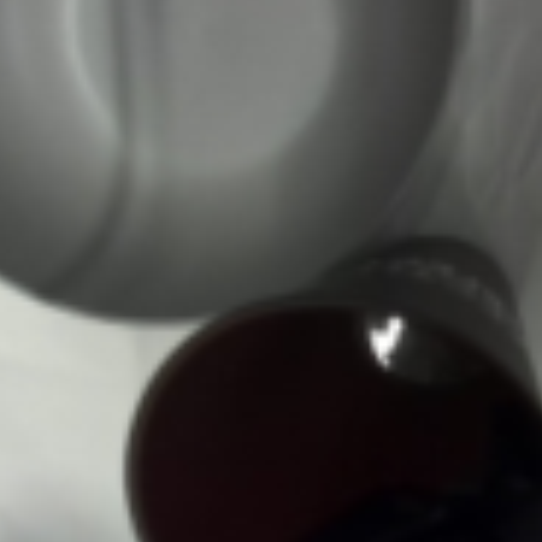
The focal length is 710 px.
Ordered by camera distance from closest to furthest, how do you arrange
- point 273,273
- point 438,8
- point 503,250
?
point 438,8 < point 273,273 < point 503,250

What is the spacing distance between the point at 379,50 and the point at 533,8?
0.172 ft

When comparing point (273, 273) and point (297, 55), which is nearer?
point (273, 273)

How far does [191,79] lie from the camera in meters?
0.261

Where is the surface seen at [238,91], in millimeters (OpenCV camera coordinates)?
(-9, -61, 258)

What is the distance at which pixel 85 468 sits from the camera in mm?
304

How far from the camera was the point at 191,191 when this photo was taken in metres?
0.263

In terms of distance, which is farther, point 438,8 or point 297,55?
point 297,55

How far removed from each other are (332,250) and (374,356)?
5.3 cm

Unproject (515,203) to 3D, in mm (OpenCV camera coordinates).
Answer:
(84, -24, 241)

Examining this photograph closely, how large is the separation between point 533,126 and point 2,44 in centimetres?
17.5

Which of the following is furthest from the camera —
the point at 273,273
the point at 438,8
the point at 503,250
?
the point at 503,250

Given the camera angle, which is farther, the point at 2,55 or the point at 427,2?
the point at 2,55

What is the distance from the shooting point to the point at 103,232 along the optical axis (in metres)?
0.253

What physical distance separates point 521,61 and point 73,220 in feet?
0.512

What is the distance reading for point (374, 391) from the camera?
0.760 feet

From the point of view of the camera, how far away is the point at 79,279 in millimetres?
234

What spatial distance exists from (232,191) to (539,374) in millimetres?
128

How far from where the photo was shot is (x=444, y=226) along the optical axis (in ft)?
0.815

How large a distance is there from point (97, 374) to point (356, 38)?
0.524ft

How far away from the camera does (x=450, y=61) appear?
184mm

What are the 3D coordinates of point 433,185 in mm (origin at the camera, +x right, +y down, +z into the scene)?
(56, -30, 248)

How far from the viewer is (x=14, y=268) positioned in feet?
0.760
